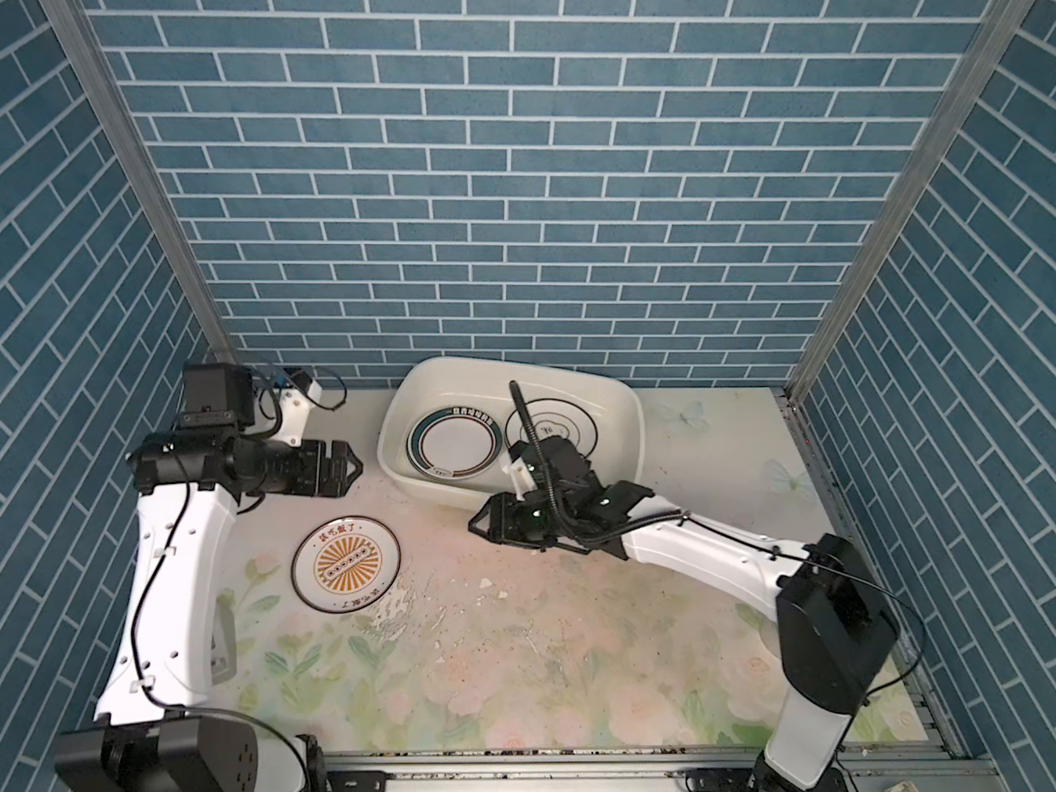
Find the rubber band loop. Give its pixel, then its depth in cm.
(897, 786), 74.5 cm
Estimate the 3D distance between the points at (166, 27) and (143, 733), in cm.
86.0
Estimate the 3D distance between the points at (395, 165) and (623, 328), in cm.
52.0
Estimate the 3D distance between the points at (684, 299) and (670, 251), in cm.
11.3
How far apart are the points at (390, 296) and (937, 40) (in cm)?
89.6
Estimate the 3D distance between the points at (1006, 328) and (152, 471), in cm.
100.5
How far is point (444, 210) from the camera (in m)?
0.957
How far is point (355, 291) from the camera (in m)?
1.081
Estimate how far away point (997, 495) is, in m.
0.771
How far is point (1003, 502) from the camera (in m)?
0.763
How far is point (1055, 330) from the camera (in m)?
0.690
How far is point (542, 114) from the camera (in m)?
0.843
